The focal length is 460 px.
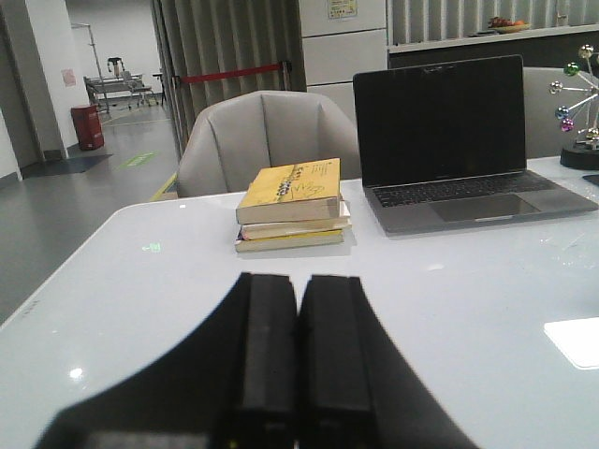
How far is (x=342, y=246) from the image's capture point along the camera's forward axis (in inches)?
24.93

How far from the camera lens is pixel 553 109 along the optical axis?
3.500 feet

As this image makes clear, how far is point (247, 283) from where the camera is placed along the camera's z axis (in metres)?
0.109

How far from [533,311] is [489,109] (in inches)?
18.62

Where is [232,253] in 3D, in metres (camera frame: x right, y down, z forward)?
(-0.096, 0.071, 0.647)

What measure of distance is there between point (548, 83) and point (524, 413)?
949 mm

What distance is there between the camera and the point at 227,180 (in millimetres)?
1159

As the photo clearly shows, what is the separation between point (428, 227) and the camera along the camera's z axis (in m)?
0.646

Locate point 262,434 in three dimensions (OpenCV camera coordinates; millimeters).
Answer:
(-6, 35, 70)

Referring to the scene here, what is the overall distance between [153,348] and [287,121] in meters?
0.830

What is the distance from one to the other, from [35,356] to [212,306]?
0.592ft

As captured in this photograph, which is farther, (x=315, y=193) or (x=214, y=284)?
(x=315, y=193)

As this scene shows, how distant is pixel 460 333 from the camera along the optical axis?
0.427 metres

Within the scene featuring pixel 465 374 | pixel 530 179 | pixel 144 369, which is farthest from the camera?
pixel 530 179

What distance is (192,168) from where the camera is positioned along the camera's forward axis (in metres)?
1.080

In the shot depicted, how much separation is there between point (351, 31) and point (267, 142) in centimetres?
220.8

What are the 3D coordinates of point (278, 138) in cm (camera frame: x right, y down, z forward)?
(-5.8, -17.0, 120.3)

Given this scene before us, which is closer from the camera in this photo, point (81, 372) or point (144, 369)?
point (144, 369)

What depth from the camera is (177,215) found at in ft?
2.716

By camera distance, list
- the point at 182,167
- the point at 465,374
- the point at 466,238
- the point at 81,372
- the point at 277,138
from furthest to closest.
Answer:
the point at 277,138 → the point at 182,167 → the point at 466,238 → the point at 81,372 → the point at 465,374

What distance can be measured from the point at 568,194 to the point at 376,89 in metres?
0.348

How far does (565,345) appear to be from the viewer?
39.7cm

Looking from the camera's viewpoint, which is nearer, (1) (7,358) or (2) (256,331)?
(2) (256,331)
